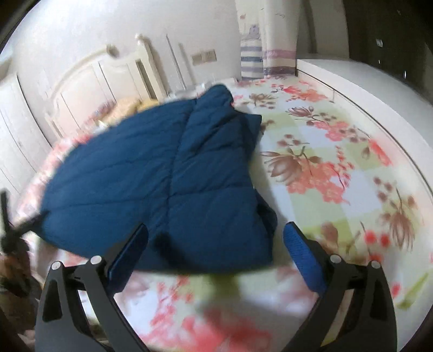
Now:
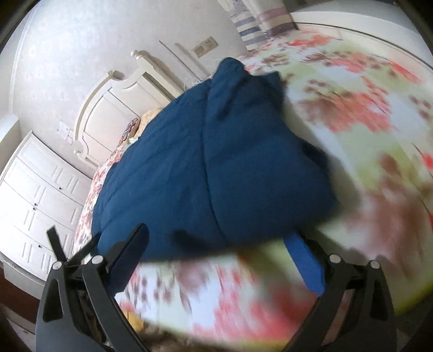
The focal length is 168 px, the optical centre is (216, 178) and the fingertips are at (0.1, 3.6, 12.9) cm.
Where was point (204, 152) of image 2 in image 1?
[170, 184]
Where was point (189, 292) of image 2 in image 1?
[128, 296]
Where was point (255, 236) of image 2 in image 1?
[198, 267]
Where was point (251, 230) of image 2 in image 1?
[195, 262]
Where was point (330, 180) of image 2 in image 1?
[272, 240]
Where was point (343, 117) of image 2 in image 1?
[303, 180]
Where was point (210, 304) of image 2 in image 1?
[147, 312]
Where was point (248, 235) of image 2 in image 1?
[192, 265]
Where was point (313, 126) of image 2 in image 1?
[273, 181]
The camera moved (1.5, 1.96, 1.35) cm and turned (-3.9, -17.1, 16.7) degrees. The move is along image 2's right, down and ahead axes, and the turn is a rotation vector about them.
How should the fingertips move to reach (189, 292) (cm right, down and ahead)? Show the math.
Same point in image 1: (128, 296)
Lens distortion: too large to triangulate
Depth by eye ≈ 14.3 cm
Right of the camera ≈ -2.8 cm
Down from the camera ≈ 11.8 cm
From the fingertips = (right, down, depth) − fingertips = (-2.8, 11.8, 14.3) − (0.1, 3.6, 12.9) = (-2.9, 8.2, 1.4) cm
Between the fingers? no
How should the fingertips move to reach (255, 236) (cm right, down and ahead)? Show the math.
Same point in image 1: (198, 267)
Lens distortion: too large to triangulate
Depth by eye ≈ 11.2 cm
Right of the camera ≈ 2.8 cm
Down from the camera ≈ 4.1 cm
From the fingertips = (right, down, depth) − fingertips = (2.8, 4.1, 11.2) − (0.1, 3.6, 12.9) = (2.7, 0.5, -1.7) cm
Between the fingers? maybe
